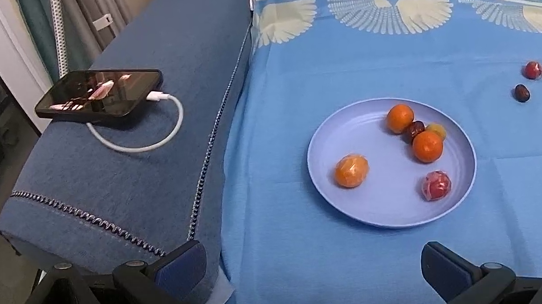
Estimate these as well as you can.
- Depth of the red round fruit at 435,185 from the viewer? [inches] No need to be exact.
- Estimated at 13 inches.
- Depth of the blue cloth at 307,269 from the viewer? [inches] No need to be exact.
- Estimated at 12 inches.
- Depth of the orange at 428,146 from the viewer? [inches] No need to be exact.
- Estimated at 14 inches.
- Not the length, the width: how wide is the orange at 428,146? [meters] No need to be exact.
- Around 0.04 meters, I'd say.
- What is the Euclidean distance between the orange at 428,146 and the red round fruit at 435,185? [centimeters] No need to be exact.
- About 5 centimeters, straight-line.
